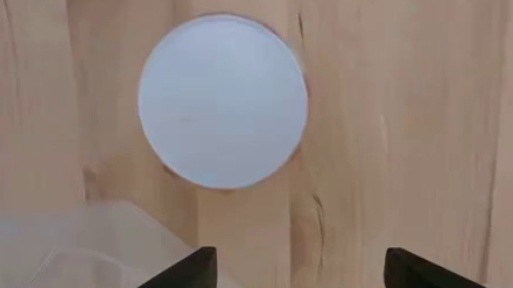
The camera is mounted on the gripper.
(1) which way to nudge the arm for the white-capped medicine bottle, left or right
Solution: left
